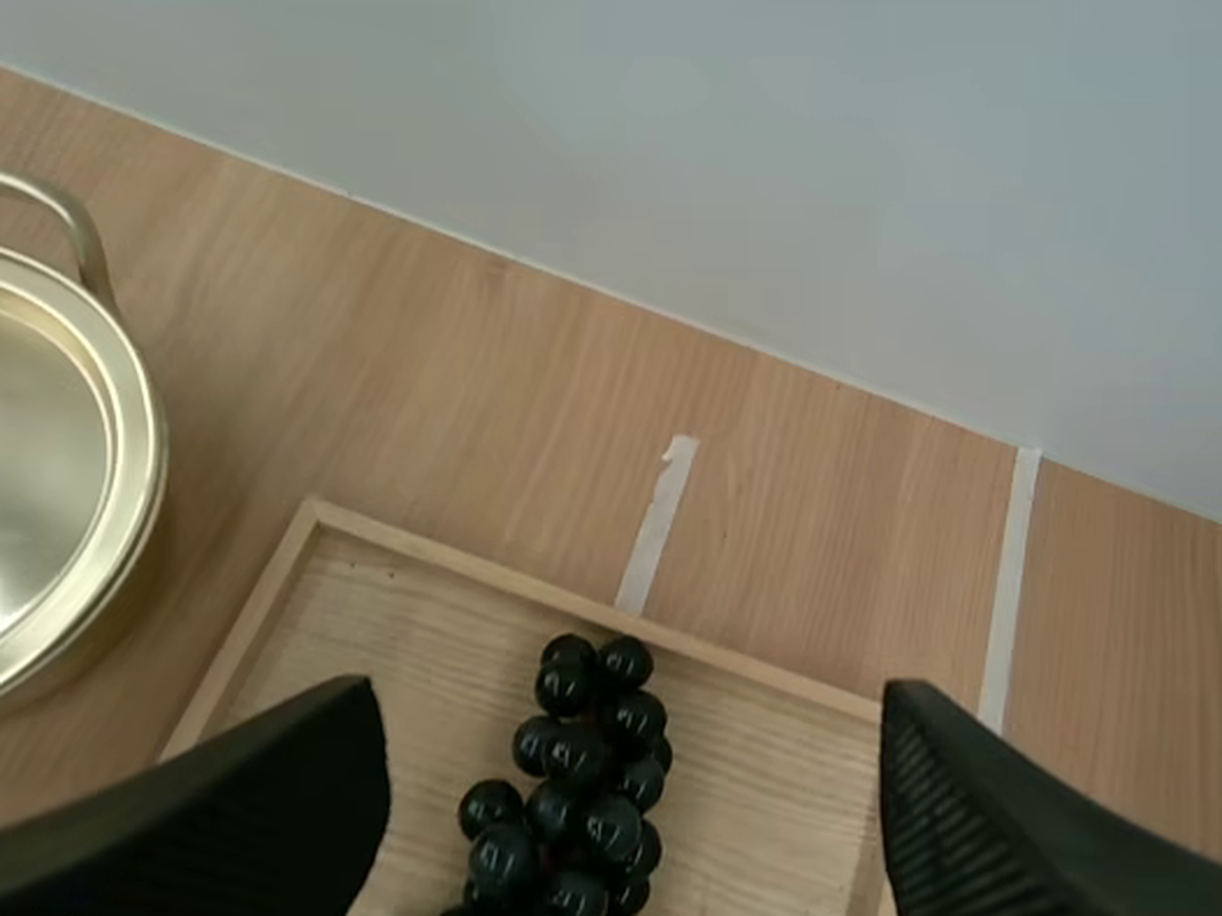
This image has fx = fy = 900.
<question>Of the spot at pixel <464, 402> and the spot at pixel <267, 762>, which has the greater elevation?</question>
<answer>It's the spot at pixel <267, 762>.</answer>
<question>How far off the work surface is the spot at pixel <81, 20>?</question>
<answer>It's 2.1 inches up.</answer>
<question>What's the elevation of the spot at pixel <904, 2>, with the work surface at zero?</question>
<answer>It's 7.8 inches up.</answer>
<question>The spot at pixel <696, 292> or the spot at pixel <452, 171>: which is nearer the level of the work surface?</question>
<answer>The spot at pixel <696, 292> is lower.</answer>
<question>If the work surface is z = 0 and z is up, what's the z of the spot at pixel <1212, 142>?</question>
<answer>It's 7.7 inches up.</answer>
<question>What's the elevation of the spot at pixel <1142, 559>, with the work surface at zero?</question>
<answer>It's 0.0 inches up.</answer>
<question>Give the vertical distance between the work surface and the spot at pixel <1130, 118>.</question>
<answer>Its height is 7.5 inches.</answer>
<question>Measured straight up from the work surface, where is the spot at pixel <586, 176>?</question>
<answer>Its height is 2.9 inches.</answer>
